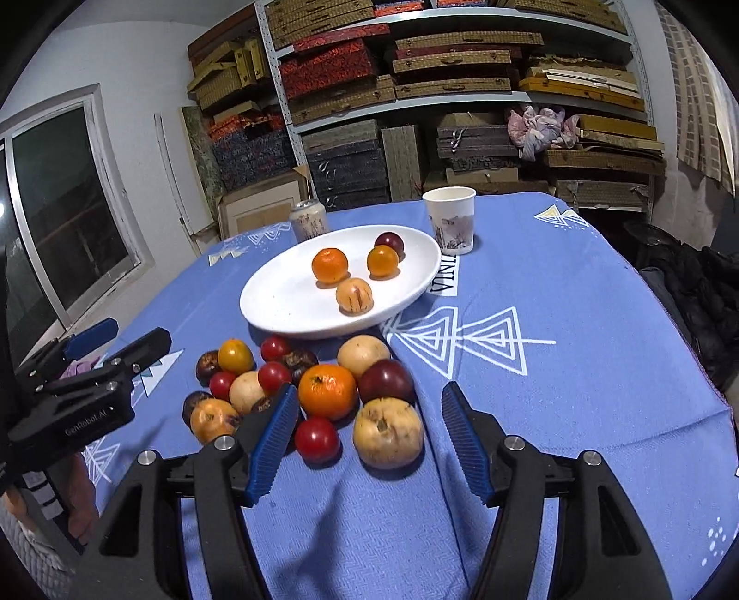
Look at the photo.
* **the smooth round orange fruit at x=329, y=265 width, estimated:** 5 centimetres
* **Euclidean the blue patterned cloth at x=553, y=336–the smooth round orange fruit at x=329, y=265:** 26 centimetres
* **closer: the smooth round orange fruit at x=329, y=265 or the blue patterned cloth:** The blue patterned cloth
